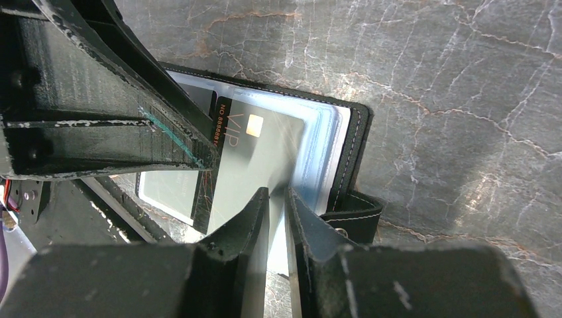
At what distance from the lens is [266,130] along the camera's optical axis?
0.15 meters

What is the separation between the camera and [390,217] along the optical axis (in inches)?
5.34

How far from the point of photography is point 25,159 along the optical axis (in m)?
0.12

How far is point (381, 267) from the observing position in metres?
0.03

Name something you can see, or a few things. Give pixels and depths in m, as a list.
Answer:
- grey card (265, 146): 0.155 m

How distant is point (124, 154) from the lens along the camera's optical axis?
0.13 meters

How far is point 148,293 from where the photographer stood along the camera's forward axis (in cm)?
3.0

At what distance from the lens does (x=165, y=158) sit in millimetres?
136

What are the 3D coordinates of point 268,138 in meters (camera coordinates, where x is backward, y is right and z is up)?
(-0.154, -0.006, 0.012)

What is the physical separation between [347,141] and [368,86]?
2.8 cm

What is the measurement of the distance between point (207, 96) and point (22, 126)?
0.09m

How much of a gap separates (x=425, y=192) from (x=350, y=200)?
1.33 inches

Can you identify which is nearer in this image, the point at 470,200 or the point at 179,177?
the point at 470,200

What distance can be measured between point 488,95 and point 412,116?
0.03 meters

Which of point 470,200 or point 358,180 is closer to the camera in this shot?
point 470,200

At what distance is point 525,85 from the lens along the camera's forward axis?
10.7 cm

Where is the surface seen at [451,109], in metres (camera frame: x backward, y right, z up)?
(-0.120, 0.073, 0.021)

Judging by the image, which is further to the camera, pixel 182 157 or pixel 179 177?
pixel 179 177
